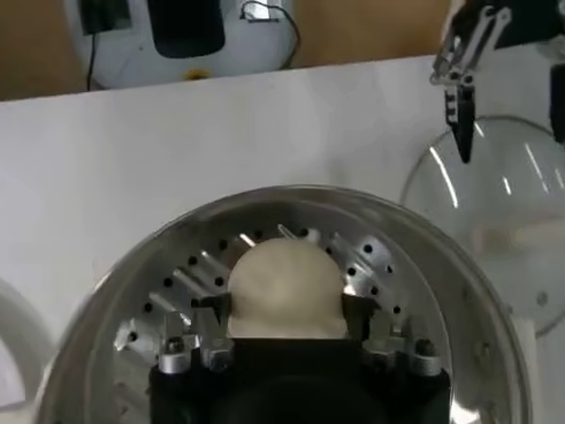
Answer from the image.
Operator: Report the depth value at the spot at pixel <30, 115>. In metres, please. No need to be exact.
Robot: Estimated at 0.38 m.
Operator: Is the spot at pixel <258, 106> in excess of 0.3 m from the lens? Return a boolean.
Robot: True
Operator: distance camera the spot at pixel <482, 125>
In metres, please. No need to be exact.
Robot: Its depth is about 0.49 m.
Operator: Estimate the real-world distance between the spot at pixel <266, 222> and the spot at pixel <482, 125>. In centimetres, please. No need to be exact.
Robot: Straight line: 36 cm.
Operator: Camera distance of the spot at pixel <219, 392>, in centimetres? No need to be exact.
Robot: Maybe 13 cm.
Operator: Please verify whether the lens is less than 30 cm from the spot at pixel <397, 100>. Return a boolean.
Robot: False
